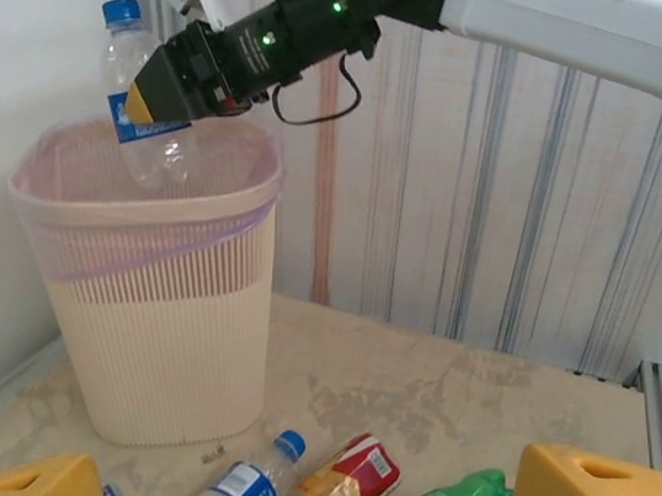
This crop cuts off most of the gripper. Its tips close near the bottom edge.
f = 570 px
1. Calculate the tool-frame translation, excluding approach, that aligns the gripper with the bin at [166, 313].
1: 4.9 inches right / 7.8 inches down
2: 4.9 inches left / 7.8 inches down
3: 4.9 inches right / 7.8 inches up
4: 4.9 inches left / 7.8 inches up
2
